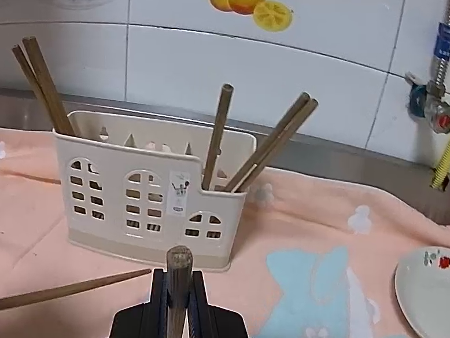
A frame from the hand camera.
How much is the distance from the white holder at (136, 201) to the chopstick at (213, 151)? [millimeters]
106 mm
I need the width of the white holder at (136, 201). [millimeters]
185 mm
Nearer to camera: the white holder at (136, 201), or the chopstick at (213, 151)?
the chopstick
